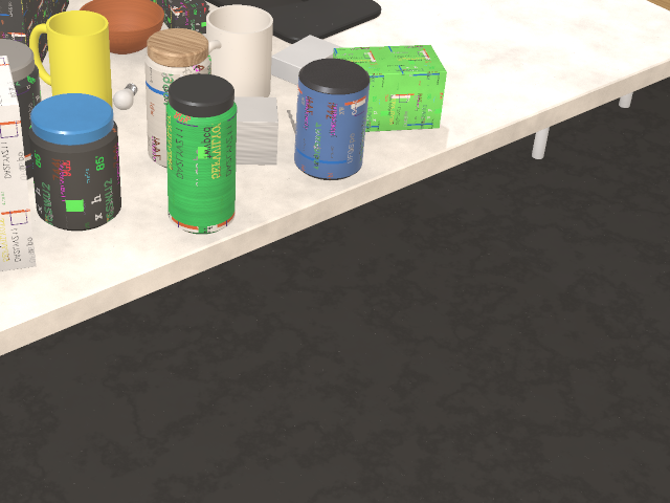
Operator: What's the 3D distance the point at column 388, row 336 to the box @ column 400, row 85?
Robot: ~3.2 ft
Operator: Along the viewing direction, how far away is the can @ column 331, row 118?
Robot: ~3.9 ft
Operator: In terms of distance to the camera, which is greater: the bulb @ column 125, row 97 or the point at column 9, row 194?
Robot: the bulb @ column 125, row 97
